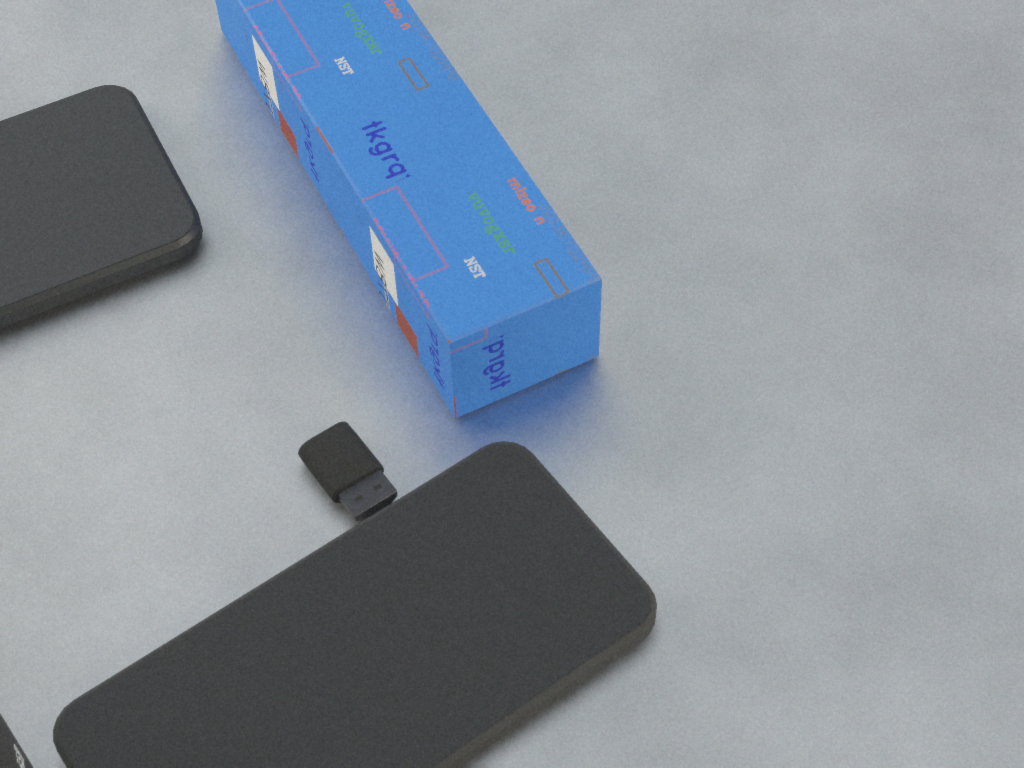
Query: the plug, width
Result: approximately 0.017 meters
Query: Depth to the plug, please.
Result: approximately 0.487 meters
